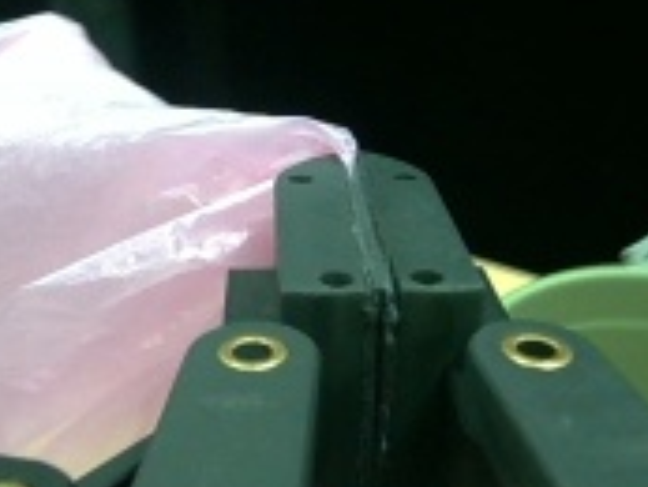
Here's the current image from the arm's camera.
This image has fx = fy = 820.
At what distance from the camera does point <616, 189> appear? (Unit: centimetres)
143.9

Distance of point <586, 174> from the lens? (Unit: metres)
1.449

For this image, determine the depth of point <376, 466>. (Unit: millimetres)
89

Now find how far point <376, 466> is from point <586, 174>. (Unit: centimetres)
144.0

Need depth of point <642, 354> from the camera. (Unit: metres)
0.437

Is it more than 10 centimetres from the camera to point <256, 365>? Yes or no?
no

